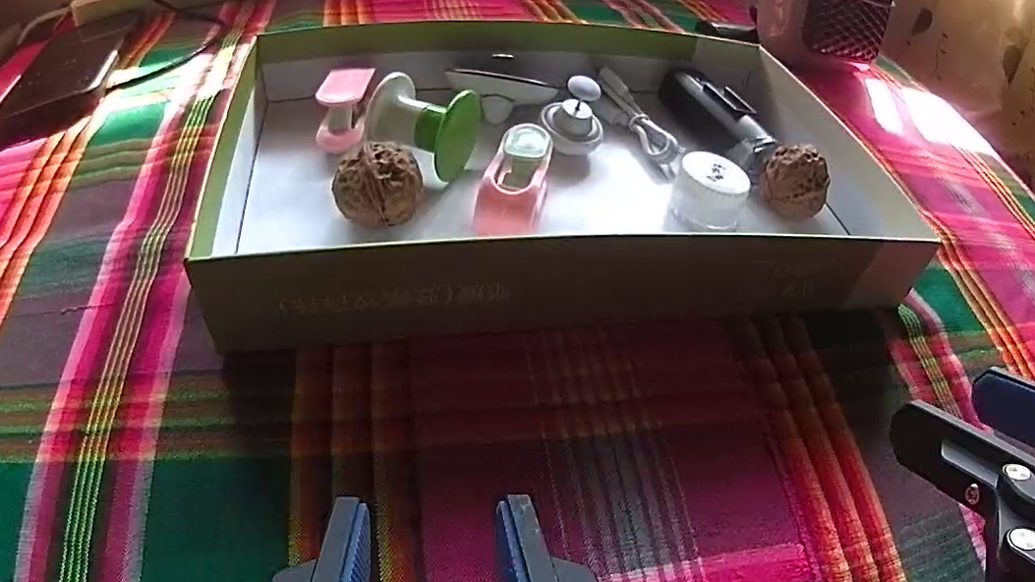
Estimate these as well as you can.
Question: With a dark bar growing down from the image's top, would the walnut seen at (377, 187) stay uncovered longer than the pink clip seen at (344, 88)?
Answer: yes

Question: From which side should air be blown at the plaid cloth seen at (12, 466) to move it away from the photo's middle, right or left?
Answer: right

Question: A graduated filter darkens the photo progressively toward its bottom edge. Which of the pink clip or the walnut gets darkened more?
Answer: the walnut

